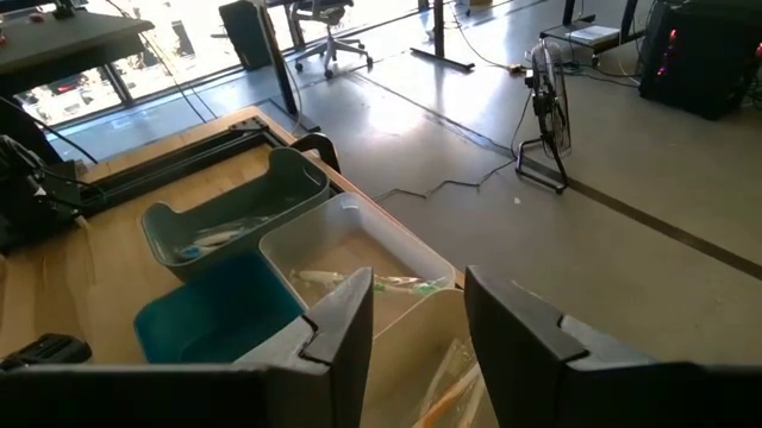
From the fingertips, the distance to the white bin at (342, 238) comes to 37.6 centimetres.
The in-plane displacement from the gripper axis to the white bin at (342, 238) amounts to 6.9 centimetres left and 14.2 centimetres down.
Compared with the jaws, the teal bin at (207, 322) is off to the left.
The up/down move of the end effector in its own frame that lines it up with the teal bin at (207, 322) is 19.9 centimetres down.
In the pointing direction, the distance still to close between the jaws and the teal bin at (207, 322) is 24.7 centimetres.
